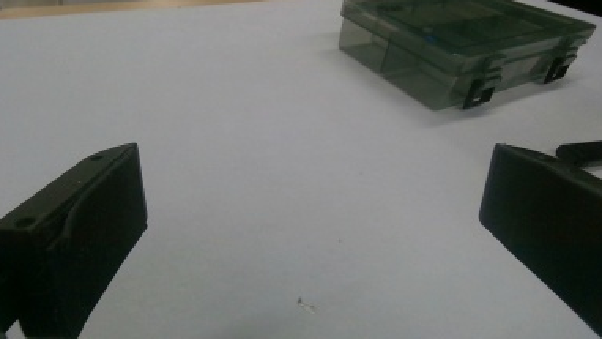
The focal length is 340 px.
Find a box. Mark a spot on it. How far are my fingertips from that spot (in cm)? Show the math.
Where the fingertips would meet: pixel (306, 169), depth ≈ 11.2 cm
Box: pixel (457, 43), depth ≈ 26.0 cm
Ahead = object depth - fingertip depth = 26.0 - 11.2 = 14.8 cm
Right of the fingertips ≈ 13.0 cm
Down from the fingertips ≈ -8.8 cm
Total distance = √(ahead² + right² + down²) = √(14.8² + 13.0² + (-8.8)²) = 21.6 cm
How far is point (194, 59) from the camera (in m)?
0.306
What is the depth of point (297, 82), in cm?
28.6
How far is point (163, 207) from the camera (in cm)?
17.6
